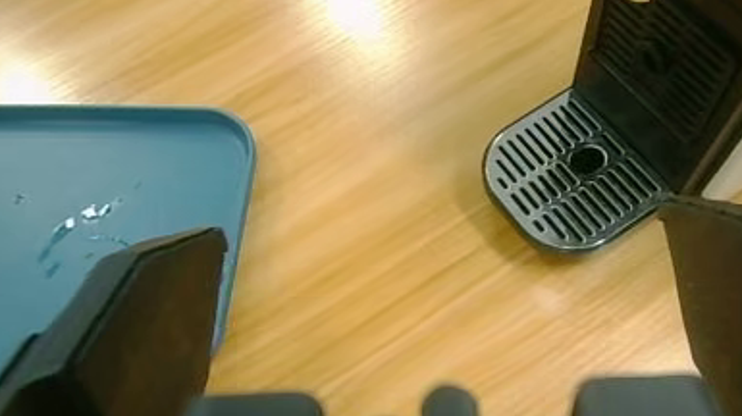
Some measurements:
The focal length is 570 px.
**Want the drip tray at pixel [569, 182] farther from the image centre? Push it from which side, right or left?**
Left.

**If I pad the canvas so the drip tray at pixel [569, 182] ends up centred, which side needs no padding, left or right?**
Left.

